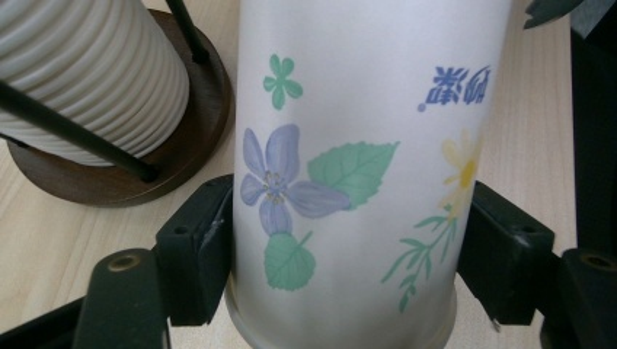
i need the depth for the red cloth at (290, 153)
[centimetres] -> red cloth not found
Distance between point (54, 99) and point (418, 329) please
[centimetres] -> 11.8
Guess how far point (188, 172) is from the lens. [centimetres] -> 15.0
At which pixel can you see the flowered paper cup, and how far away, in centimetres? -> (348, 167), 4.9 centimetres
